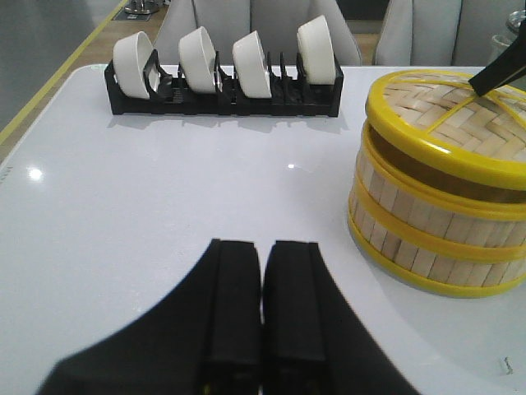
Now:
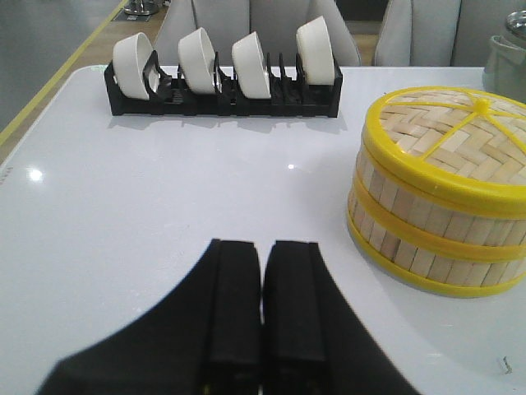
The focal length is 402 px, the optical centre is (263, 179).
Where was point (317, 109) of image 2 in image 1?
[318, 108]
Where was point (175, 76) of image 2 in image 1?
[175, 76]
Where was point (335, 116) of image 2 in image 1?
[336, 115]
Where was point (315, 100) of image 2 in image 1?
[315, 100]
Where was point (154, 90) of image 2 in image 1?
[155, 90]
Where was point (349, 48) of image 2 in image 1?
[350, 47]
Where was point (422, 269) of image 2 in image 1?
[423, 269]
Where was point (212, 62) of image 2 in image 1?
[212, 62]
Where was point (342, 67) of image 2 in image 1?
[343, 67]
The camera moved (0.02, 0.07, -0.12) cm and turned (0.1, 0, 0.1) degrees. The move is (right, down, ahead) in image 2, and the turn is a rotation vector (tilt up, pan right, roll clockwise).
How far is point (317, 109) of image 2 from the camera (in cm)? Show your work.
Match in image 1: (318, 108)
Lens distortion: small
Without the rotation = (318, 108) rotated by (-0.1, 0, -0.1) degrees = (318, 109)
Shift in x = 318 - 317 = 1 px, too small to triangulate
Depth by eye ≈ 72.2 cm
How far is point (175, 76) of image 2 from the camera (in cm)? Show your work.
Match in image 1: (175, 76)
Lens distortion: small
Without the rotation = (175, 76) rotated by (-0.1, 0, -0.1) degrees = (175, 77)
Shift in y = 77 - 76 = 1 px, too small to triangulate
Depth by eye ≈ 82.8 cm
